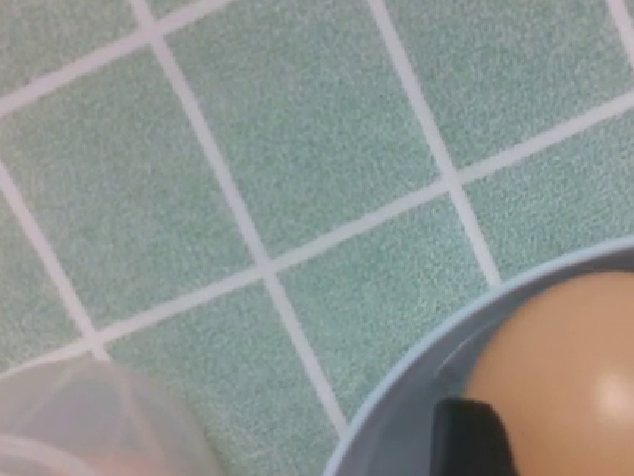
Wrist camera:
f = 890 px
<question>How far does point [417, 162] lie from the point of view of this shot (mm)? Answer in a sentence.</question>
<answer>As far as I can tell, point [417, 162] is 185 millimetres from the camera.</answer>
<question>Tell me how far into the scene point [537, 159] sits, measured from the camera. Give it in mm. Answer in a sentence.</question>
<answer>Along the camera's viewing axis, point [537, 159] is 182 millimetres out.</answer>
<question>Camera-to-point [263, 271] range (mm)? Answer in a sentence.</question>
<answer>In this image, the depth of point [263, 271] is roughly 192 millimetres.</answer>
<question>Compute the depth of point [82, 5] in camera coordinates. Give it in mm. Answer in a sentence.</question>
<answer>From the lens, point [82, 5] is about 187 millimetres away.</answer>
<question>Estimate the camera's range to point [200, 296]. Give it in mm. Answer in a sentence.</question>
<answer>The distance between the lens and point [200, 296] is 194 millimetres.</answer>
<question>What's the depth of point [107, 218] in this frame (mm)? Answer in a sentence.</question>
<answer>Point [107, 218] appears at a camera distance of 194 millimetres.</answer>
